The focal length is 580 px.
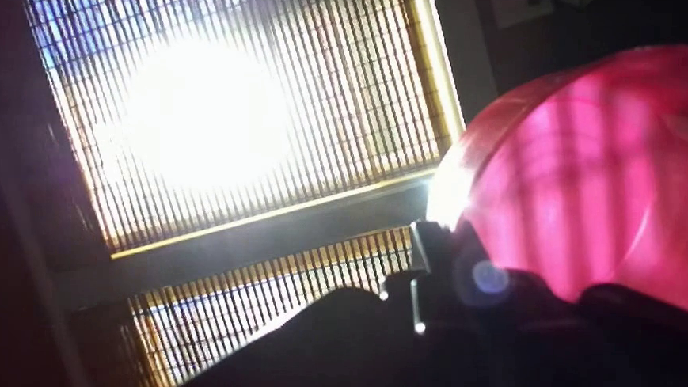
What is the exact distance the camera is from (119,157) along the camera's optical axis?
4.202 ft

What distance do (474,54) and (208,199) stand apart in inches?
25.92

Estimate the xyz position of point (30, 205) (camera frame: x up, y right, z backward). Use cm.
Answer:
(-2.6, -68.0, -125.9)

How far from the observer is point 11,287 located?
1.277 meters

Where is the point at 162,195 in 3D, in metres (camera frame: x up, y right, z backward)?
(-0.005, -0.404, -1.292)

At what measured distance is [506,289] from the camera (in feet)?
0.410

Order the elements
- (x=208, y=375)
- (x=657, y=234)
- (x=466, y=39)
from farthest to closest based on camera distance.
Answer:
(x=466, y=39)
(x=657, y=234)
(x=208, y=375)

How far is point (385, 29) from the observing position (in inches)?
49.04

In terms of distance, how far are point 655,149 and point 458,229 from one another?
3.36 inches

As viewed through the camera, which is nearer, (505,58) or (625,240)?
(625,240)

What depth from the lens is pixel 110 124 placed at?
1.279 meters

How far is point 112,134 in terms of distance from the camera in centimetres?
128.2

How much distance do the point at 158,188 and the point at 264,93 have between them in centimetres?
31.8

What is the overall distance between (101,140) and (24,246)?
0.931 feet

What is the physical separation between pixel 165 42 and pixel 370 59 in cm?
44.4

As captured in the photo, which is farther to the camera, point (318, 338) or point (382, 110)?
point (382, 110)

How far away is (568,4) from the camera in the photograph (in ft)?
4.035

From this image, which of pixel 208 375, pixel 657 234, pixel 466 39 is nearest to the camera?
pixel 208 375

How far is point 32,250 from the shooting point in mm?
1266

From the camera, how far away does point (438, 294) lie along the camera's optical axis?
0.123 meters

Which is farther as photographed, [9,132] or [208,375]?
[9,132]

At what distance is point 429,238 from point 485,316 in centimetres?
4.0

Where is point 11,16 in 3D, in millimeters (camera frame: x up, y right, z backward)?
(375, -702, -1221)
